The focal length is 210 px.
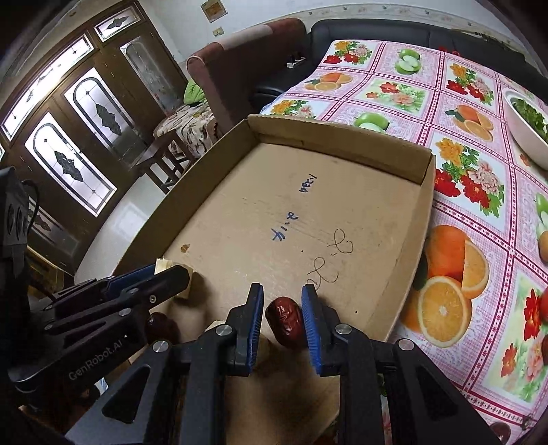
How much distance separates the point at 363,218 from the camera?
151 millimetres

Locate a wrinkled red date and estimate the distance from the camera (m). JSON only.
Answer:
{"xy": [284, 322], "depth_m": 0.113}

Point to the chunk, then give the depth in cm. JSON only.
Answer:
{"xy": [160, 264], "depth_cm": 14.6}

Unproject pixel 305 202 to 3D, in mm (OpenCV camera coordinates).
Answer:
(21, -28, 174)

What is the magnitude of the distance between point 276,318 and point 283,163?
15.4 centimetres

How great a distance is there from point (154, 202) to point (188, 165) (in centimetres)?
55.6

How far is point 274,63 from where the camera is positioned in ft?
3.446

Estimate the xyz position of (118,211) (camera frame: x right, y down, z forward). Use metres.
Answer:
(-2.078, -0.318, 2.126)

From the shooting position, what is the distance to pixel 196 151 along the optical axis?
1675 mm

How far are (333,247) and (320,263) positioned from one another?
15 millimetres

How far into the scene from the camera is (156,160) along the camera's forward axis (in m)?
1.288

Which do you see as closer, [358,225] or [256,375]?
[256,375]

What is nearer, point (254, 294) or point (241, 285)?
point (254, 294)

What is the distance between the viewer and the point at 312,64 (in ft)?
3.509

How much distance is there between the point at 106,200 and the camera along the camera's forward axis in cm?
211.3

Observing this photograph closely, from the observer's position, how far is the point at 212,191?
0.221 metres

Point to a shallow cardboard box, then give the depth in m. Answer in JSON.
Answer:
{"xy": [342, 140], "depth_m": 0.172}

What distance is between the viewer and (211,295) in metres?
0.155

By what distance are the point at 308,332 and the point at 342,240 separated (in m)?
0.080

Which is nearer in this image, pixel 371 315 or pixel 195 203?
pixel 371 315
